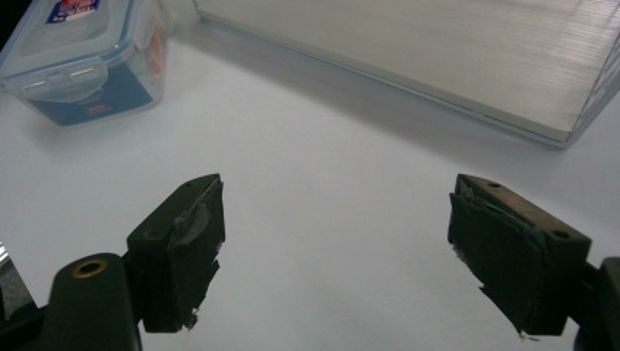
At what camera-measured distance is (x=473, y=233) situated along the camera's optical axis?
8.7cm

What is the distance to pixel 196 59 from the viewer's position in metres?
0.341

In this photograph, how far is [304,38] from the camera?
0.307m

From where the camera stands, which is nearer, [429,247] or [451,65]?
[429,247]

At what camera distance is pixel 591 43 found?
0.800 feet

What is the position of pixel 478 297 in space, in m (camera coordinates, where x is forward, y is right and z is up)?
(0.176, 0.094, -0.068)

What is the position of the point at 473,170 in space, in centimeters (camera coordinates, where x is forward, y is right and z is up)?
(21.9, 11.3, 0.3)

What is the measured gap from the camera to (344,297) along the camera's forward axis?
0.188 metres

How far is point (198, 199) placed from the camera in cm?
8.2

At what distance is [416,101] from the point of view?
260 mm

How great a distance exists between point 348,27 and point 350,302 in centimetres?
24.8

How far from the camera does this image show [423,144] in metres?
0.237

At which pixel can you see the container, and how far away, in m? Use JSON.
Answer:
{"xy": [81, 59], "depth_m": 0.261}

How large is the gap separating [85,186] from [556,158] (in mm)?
362

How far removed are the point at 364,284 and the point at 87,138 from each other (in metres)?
0.288

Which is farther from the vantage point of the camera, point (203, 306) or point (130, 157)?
point (130, 157)

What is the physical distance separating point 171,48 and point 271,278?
0.962 ft
